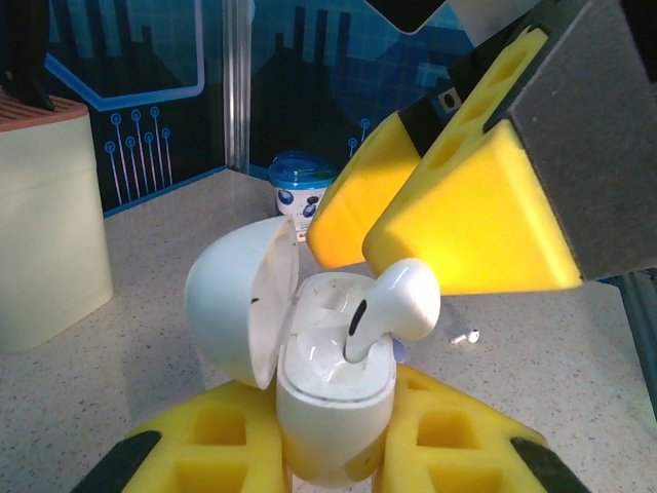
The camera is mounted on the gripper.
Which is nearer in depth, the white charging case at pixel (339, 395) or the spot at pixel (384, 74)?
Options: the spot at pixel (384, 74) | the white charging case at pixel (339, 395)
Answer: the white charging case at pixel (339, 395)
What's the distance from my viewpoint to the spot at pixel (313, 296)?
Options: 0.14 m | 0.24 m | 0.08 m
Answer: 0.08 m
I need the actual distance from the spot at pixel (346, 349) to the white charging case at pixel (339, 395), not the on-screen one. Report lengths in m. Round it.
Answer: 0.01 m
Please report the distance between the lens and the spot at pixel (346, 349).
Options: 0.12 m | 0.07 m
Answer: 0.07 m
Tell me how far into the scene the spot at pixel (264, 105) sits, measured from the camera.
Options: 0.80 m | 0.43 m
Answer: 0.80 m
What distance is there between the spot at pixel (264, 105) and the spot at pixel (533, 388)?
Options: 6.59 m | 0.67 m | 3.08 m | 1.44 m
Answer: 0.67 m
